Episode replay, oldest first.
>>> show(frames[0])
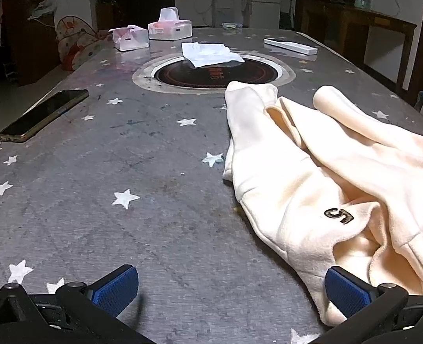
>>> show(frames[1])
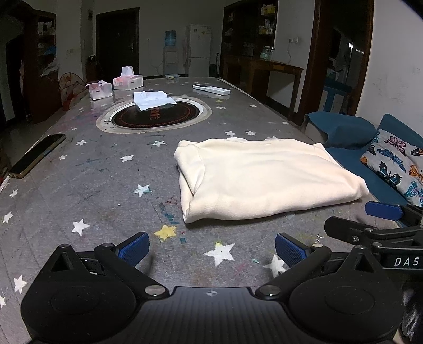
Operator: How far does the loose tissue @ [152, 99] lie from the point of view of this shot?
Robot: Around 0.559 metres
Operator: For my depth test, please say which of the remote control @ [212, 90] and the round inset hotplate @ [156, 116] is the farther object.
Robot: The remote control
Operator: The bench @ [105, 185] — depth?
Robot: Around 0.241 metres
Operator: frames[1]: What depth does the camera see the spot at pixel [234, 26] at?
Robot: Around 3.227 metres
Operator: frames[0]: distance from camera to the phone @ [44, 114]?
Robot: Around 0.390 metres
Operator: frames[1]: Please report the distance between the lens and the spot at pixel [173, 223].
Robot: Around 0.204 metres
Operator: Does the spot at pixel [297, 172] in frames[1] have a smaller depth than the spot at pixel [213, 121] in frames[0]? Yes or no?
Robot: Yes
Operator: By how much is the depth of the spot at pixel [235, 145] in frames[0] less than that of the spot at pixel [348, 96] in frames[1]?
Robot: 2.209 metres
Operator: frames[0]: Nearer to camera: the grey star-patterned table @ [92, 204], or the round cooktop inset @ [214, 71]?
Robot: The grey star-patterned table
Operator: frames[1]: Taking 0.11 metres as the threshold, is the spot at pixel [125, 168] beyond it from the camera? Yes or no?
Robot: Yes
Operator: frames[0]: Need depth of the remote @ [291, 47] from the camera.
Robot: Around 0.691 metres
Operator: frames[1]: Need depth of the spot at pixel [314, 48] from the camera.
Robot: Around 1.654 metres
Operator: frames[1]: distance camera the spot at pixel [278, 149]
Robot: Around 0.308 metres
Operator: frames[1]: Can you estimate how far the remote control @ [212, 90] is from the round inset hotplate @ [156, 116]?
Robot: Around 0.297 metres
